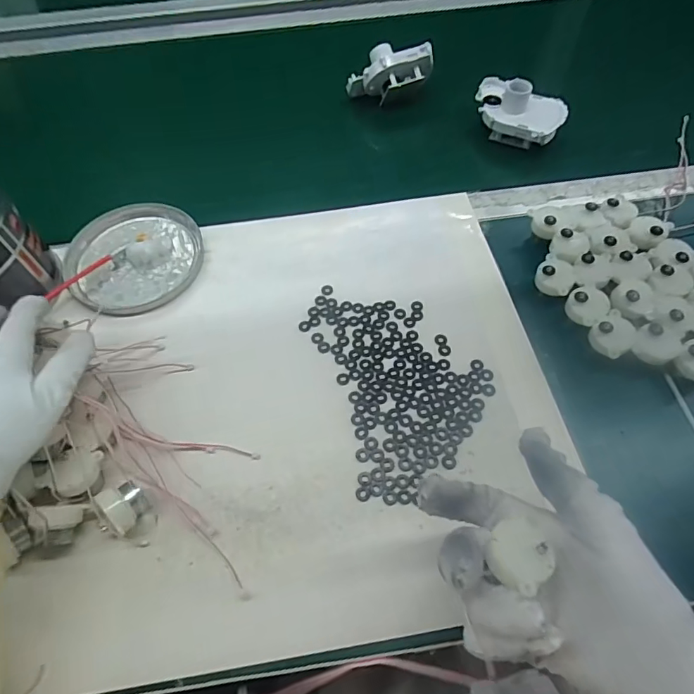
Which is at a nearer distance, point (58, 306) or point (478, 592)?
point (478, 592)

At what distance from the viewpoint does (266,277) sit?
17.20 inches

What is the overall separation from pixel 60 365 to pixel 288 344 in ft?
0.559

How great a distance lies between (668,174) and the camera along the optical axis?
1.578ft

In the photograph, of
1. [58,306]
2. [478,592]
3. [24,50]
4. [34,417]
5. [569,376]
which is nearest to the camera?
[478,592]

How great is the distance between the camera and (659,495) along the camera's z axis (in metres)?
0.333

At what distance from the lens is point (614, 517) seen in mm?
233

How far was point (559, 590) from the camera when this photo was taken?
24.3 cm

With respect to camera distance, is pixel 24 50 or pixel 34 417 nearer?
pixel 34 417

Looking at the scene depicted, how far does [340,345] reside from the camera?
1.311 feet

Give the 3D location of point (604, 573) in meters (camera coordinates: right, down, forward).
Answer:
(0.127, 0.111, 0.228)

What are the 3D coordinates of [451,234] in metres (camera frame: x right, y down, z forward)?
(0.104, -0.112, 0.460)

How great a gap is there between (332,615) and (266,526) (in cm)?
7.3

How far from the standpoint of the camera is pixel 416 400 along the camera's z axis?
0.371 meters

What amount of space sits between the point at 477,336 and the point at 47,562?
1.195 feet

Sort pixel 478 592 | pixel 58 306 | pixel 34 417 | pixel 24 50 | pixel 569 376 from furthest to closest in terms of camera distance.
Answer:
pixel 24 50
pixel 58 306
pixel 569 376
pixel 34 417
pixel 478 592

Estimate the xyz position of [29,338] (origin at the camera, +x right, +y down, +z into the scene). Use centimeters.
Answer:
(-23.2, -0.6, 33.7)

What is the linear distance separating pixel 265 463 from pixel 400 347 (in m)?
0.147

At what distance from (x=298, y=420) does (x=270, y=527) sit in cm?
8.1

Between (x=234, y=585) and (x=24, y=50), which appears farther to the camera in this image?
(x=24, y=50)

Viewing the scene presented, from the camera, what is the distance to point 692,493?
333mm

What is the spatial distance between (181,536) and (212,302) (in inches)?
8.01

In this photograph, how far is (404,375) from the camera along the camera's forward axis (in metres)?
0.383
